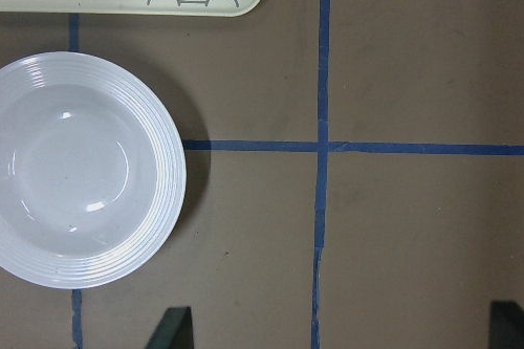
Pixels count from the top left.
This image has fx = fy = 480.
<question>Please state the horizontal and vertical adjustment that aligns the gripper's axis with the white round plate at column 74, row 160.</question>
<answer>left 23.6 centimetres; up 0.8 centimetres</answer>
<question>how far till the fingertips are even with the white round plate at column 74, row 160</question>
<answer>31.9 centimetres</answer>
